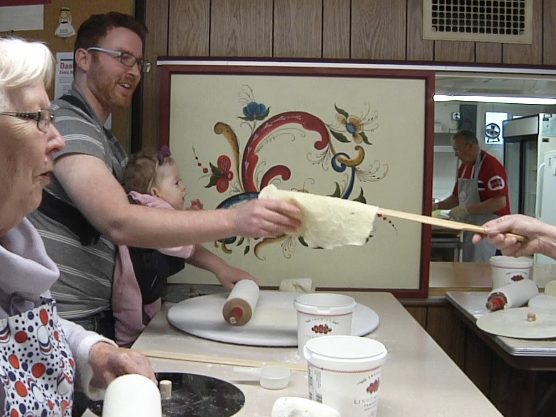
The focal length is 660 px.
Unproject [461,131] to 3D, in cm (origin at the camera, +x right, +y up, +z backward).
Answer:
(90, 38, -333)

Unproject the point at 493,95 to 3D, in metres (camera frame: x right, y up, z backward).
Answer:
(1.02, 0.54, -3.20)

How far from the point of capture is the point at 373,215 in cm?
167

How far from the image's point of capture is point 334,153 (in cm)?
278

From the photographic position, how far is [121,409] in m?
1.07

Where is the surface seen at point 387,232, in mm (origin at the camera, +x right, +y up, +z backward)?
(453, -98, -2788)

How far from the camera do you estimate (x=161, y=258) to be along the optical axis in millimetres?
2207

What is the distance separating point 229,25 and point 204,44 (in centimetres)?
13

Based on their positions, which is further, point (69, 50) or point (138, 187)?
point (69, 50)

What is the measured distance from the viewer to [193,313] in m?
2.13

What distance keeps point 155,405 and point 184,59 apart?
6.20ft

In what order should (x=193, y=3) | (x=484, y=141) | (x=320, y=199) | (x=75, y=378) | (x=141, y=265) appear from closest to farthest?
(x=75, y=378), (x=320, y=199), (x=141, y=265), (x=193, y=3), (x=484, y=141)

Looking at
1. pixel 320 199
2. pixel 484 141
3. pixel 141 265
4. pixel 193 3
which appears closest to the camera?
pixel 320 199

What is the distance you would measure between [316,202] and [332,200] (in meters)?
0.04

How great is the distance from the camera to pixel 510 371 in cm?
278

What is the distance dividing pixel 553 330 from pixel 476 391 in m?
0.68

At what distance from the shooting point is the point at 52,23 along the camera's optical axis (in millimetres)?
2733

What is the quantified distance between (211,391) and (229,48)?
167 centimetres

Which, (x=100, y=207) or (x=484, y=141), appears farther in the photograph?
(x=484, y=141)

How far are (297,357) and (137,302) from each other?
0.59 m

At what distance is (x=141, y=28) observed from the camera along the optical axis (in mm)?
2288

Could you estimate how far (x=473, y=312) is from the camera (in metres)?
2.40

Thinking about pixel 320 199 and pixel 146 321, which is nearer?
pixel 320 199
